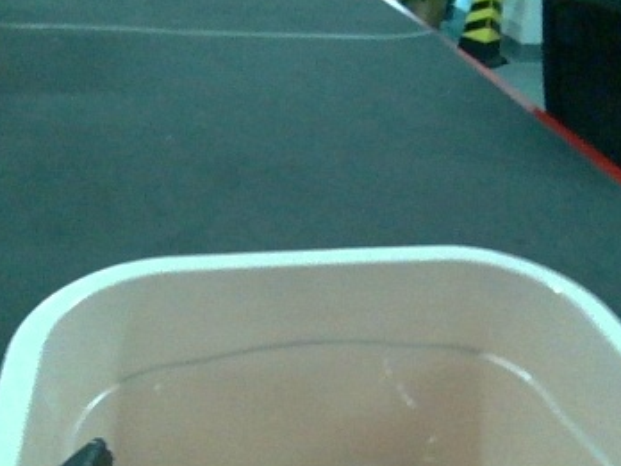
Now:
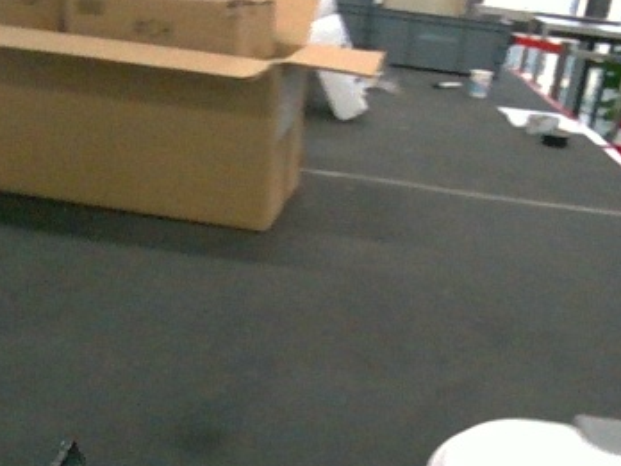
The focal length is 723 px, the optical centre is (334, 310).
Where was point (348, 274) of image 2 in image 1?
[44, 134]
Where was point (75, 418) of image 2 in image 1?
out of view
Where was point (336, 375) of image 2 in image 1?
[17, 253]
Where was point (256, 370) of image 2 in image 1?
out of view
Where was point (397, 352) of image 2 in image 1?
[100, 214]
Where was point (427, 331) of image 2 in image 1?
[141, 184]
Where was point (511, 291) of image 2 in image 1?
[245, 129]
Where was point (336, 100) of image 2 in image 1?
out of view
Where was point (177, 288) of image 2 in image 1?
out of view
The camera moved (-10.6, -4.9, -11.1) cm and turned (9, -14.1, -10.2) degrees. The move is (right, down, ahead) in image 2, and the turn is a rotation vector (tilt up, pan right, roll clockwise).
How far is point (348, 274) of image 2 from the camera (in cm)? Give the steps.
Match in image 1: (44, 134)
Lens distortion: small
Without the rotation = (44, 134) rotated by (-9, 14.1, 10.2) degrees = (262, 228)
Parallax in x = 262 - 348 = -86 px
Pixels from centre = 262 - 334 = -72 px
Depth = (focal length * move right - pixels from centre * move ahead) / parallax = (723 * (-10.6) - (-72) * (-11.1)) / (-86) = (-7663.8 - 799.2) / (-86) = -8463 / (-86) = 98.4 cm
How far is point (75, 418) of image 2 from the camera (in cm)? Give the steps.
Match in image 1: out of view, so can't triangulate
Depth ≈ 63.5 cm
